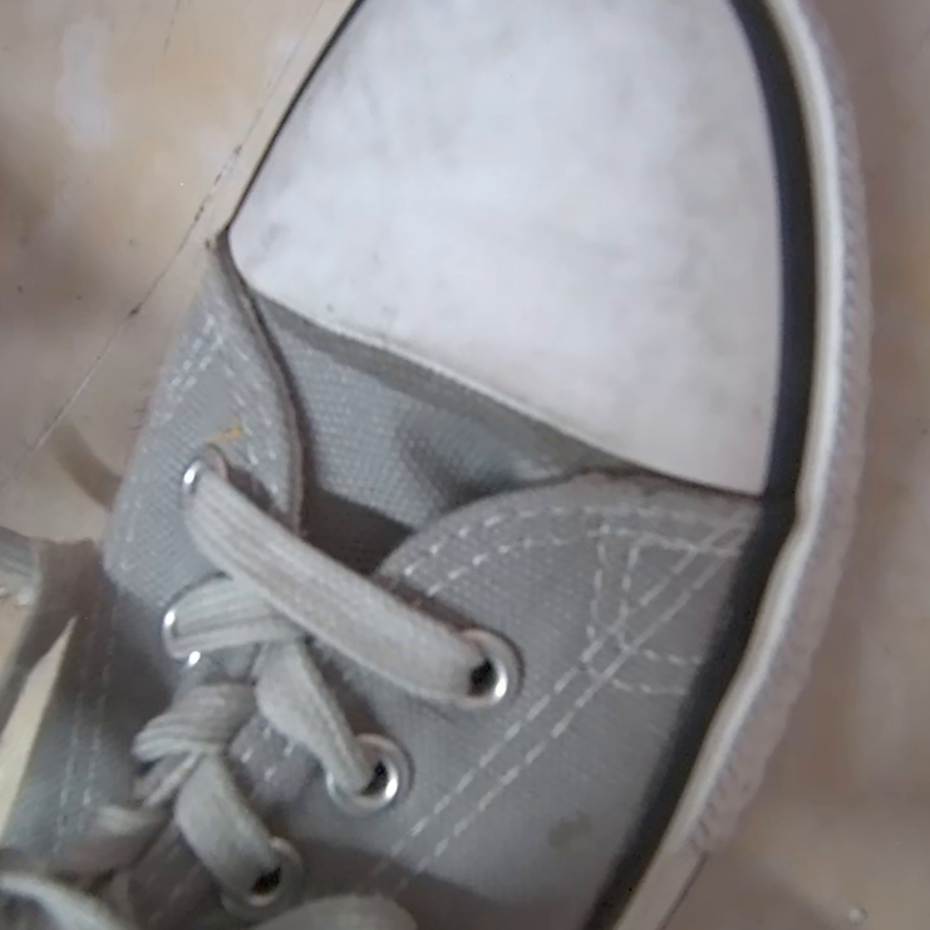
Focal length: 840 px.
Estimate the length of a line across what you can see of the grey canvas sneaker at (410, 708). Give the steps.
True size ≈ 8.3 cm
Opposite edges: (128, 469), (661, 921)
Apparent size = √((661 − 128)² + (921 − 469)²) = 699 px
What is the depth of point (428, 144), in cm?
9.3
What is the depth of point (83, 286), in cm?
16.5
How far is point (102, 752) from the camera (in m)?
0.105
